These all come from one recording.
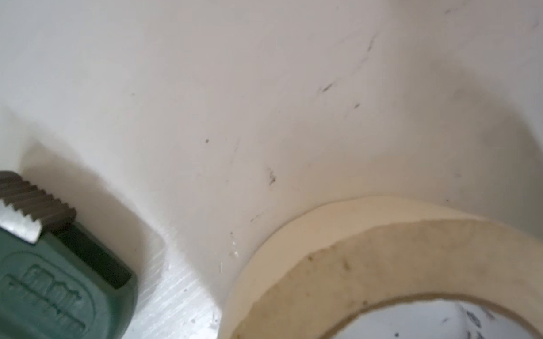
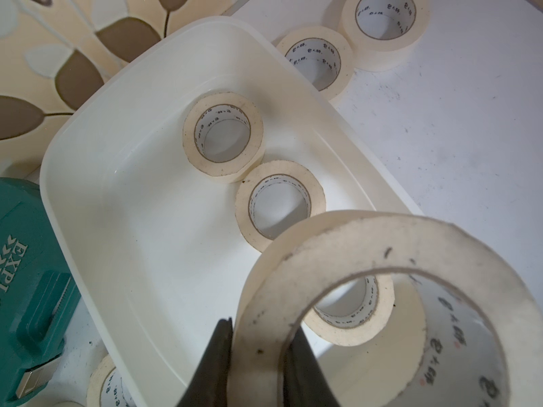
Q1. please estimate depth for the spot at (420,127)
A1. 32.7 cm

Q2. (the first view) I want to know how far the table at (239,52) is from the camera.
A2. 9.8 cm

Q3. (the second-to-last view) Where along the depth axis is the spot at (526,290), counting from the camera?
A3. 7.4 cm

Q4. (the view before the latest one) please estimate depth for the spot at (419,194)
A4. 10.7 cm

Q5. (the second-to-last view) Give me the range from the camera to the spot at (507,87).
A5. 10.5 cm

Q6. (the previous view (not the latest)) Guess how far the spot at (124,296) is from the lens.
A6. 8.8 cm

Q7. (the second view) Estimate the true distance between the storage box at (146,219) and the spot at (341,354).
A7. 32.0 cm

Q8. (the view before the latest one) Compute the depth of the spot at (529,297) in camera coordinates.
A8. 7.4 cm

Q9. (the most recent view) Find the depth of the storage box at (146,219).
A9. 33.3 cm

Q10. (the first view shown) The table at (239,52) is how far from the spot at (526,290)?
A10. 9.7 cm

